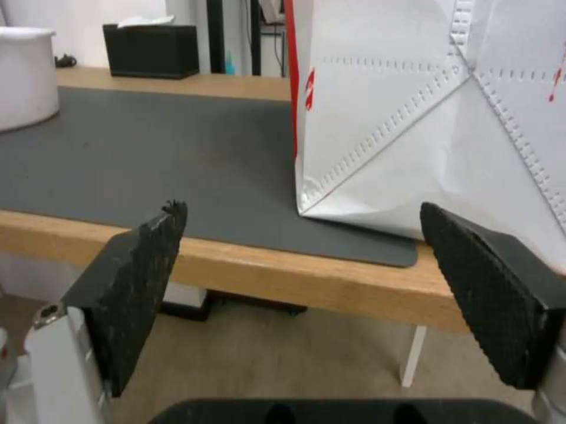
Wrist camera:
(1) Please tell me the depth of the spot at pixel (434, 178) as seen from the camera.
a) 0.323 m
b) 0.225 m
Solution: b
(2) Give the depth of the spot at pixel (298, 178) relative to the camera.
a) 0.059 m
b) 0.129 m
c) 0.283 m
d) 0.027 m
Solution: c
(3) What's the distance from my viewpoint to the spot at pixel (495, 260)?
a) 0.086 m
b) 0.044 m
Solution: a
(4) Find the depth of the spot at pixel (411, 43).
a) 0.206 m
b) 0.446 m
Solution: a
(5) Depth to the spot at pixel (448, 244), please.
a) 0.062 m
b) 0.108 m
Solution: b
